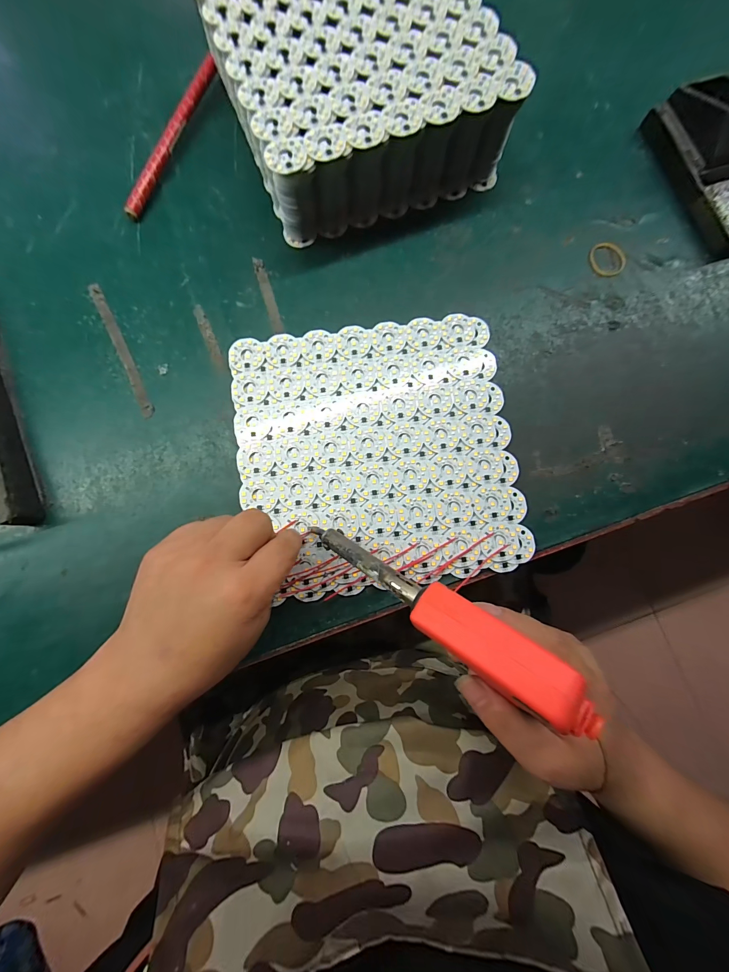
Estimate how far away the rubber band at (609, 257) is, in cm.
31.3
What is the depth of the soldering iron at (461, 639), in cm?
19.7
